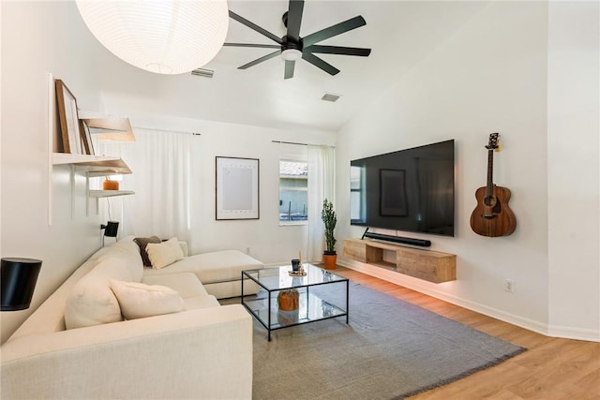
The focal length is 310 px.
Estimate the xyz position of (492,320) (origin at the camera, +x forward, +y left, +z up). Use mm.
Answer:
(3117, -1954, -1226)

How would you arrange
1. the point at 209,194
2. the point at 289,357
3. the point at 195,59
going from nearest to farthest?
1. the point at 195,59
2. the point at 289,357
3. the point at 209,194

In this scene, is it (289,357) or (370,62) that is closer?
(289,357)

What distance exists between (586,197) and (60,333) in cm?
383

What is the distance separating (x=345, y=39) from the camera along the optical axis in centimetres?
350

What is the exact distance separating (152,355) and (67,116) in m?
1.58

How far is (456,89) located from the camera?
3.64 metres

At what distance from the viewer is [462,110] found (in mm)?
3559

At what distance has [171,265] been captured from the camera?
12.1 feet

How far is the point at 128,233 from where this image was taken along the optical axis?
433 cm

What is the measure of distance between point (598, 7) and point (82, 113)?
4261mm

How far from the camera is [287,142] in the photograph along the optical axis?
5.55m

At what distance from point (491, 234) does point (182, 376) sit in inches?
120

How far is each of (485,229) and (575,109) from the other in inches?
51.6

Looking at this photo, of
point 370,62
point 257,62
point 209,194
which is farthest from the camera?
point 209,194

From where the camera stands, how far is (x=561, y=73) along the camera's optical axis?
109 inches

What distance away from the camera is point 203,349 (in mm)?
1446

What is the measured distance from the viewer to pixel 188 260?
3.89 metres

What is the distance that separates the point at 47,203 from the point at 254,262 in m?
2.38

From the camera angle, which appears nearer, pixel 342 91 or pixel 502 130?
pixel 502 130

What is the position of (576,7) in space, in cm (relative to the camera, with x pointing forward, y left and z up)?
(269, -242, 168)

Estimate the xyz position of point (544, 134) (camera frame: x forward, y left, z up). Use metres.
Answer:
(2.82, -2.24, 0.60)

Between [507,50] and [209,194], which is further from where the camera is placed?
[209,194]
